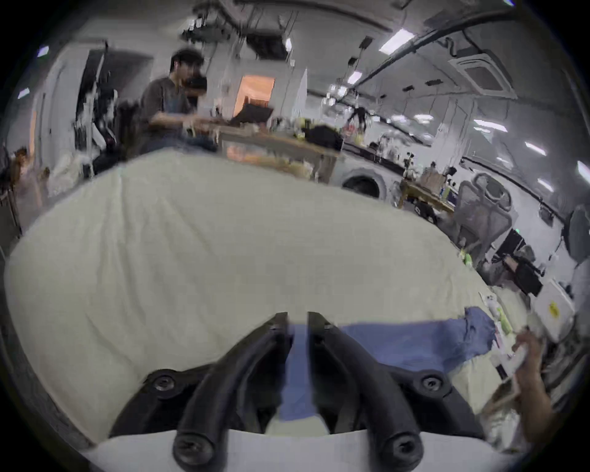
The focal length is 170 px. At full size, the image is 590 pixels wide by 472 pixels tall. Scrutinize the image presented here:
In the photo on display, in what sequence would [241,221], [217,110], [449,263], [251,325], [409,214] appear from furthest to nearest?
[217,110] → [409,214] → [449,263] → [241,221] → [251,325]

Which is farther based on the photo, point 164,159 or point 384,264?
point 164,159

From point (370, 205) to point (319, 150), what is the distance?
1.466ft

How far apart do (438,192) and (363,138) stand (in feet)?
2.871

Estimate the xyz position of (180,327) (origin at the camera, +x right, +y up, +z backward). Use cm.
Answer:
(-14.5, -11.5, -17.2)

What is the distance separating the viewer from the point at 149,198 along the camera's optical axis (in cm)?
34.8

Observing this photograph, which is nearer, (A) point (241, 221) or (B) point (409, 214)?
(A) point (241, 221)

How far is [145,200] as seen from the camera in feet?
1.113

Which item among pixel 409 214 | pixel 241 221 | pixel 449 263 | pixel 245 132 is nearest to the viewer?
pixel 241 221

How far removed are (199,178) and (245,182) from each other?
16.8 centimetres

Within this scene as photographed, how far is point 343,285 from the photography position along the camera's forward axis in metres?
0.326

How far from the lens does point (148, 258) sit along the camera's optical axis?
226mm

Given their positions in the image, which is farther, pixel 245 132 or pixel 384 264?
pixel 245 132

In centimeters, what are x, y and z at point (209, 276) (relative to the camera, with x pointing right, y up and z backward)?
(-13.5, -6.3, -25.0)

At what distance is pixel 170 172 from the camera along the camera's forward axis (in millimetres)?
509

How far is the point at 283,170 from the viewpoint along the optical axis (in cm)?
142.9

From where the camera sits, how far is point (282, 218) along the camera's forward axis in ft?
1.520

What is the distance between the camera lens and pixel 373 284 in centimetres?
35.1

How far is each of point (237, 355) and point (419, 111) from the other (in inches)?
354.01

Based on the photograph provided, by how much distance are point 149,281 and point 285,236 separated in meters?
0.291

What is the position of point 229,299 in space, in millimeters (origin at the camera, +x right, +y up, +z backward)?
(-95, -91, -233)

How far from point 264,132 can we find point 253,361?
3.655 feet

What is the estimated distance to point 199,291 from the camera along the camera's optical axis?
0.734ft
